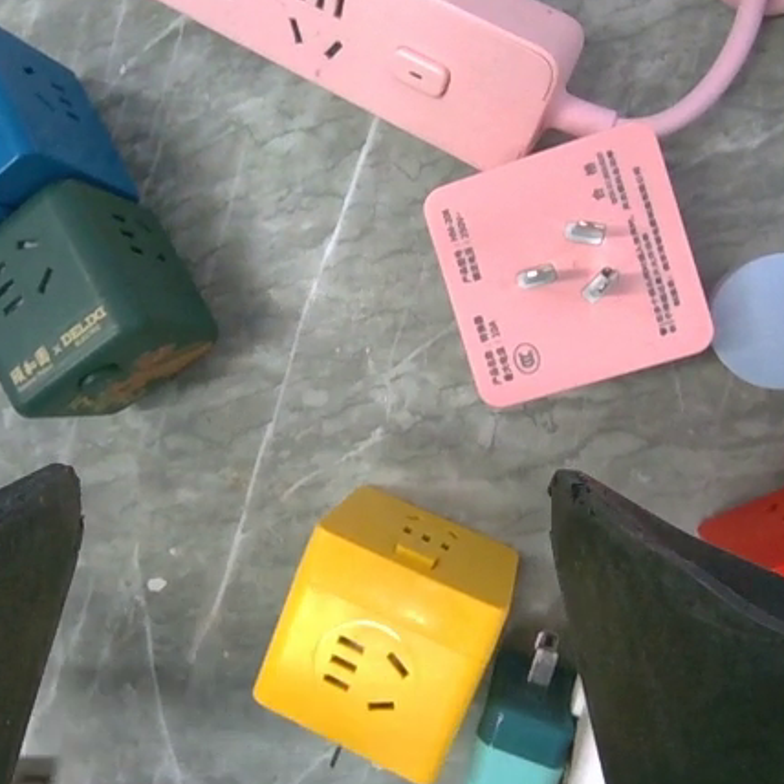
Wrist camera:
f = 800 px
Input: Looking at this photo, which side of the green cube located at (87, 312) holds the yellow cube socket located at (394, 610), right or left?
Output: Right
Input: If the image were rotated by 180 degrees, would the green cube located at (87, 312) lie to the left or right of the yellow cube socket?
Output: Right
